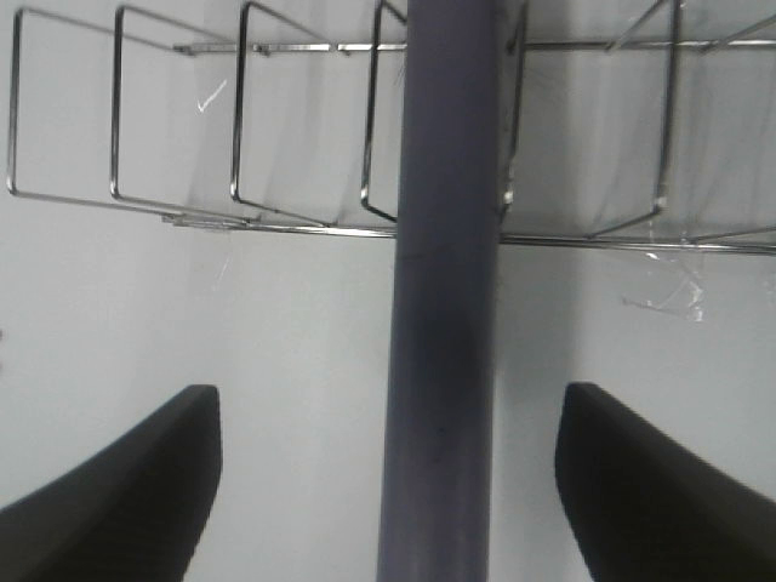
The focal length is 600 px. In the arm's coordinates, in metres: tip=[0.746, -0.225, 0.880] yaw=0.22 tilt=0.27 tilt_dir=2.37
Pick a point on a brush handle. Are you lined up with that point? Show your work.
Brush handle: at (446, 303)
Spot straight below the gripper: (410, 362)
Error right in the image ≈ 0.010 m
Error up in the image ≈ 0.016 m
Image right, in the arm's axes = (cos(yaw), sin(yaw)) = (cos(0.22), sin(0.22)) = (0.976, 0.218)
Image up, in the arm's axes = (-sin(yaw), cos(yaw)) = (-0.218, 0.976)
Move = error right · image right + error up · image up = 0.010 · (0.976, 0.218) + 0.016 · (-0.218, 0.976) = (0.006, 0.018) m
New position = tip + move = (0.746, -0.225) + (0.006, 0.018) = (0.752, -0.207) m
Length of the move = √(0.006² + 0.018²) = 0.019 m
Lined up (within 0.02 m)? 0.019 < 0.02, so yes
